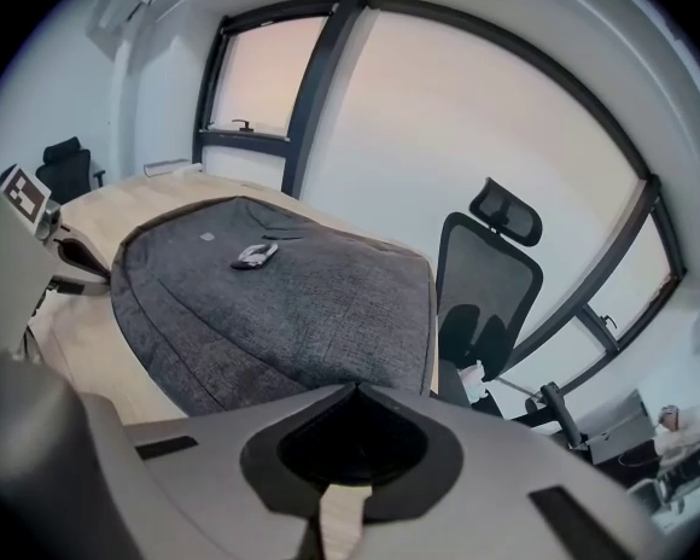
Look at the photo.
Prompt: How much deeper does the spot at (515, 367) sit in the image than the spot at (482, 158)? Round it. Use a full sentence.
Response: The camera's distance to the spot at (515, 367) is greater than its distance to the spot at (482, 158) by 29 centimetres.

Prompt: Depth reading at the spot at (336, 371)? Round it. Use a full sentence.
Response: Looking through the camera, the spot at (336, 371) is about 11 centimetres away.

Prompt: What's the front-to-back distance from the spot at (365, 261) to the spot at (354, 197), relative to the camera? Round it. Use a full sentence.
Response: Behind the spot at (365, 261), at a greater camera distance, sits the spot at (354, 197), by 68 centimetres.

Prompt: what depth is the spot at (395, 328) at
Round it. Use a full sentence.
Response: Looking through the camera, the spot at (395, 328) is about 13 centimetres away.

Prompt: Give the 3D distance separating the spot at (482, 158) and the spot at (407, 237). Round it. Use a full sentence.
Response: The spot at (407, 237) lies at a distance from the spot at (482, 158) of about 48 centimetres.

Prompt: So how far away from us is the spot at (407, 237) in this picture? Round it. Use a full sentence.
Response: The camera's distance to the spot at (407, 237) comes out to 86 centimetres.

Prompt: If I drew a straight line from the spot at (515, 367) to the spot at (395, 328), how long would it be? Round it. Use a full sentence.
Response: The vector from the spot at (515, 367) to the spot at (395, 328) has a length of 141 centimetres.

